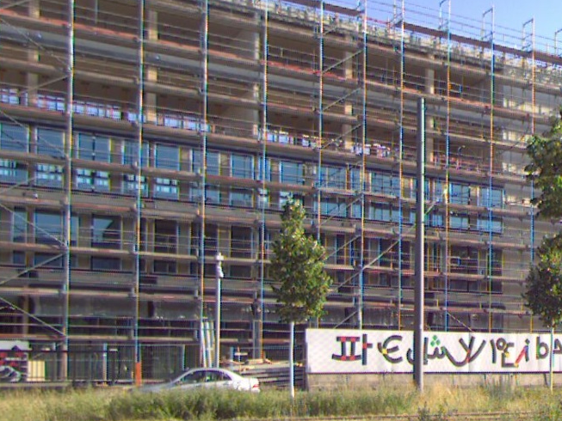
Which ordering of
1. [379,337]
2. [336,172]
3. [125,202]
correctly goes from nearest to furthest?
[379,337] < [125,202] < [336,172]

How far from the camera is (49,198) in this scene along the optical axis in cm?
4487

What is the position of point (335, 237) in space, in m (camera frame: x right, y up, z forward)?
(3.00, -1.39, 47.36)

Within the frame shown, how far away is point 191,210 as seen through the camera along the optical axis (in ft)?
152

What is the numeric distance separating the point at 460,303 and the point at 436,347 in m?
9.09

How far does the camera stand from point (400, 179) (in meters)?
51.2

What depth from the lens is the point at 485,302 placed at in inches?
1974

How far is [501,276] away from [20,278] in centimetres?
2759

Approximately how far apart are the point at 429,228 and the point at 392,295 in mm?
4554

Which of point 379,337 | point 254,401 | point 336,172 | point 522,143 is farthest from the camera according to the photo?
point 336,172

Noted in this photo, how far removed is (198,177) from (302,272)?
75.5 feet

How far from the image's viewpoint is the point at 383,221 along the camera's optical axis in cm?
4860

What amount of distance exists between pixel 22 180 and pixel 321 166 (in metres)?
14.8

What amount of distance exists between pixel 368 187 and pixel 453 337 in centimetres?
1035

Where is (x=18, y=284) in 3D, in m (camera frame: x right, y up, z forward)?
(-11.99, -3.56, 43.84)

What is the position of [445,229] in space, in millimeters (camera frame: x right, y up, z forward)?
(9694, -972, 49917)

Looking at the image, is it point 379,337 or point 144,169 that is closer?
point 379,337

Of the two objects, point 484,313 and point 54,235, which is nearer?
point 54,235

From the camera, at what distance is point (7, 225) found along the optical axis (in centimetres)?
4398

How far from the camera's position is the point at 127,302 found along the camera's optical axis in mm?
45187

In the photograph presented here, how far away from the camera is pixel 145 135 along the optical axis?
46850mm

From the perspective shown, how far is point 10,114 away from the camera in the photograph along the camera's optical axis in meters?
46.4

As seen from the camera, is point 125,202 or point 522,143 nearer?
point 522,143
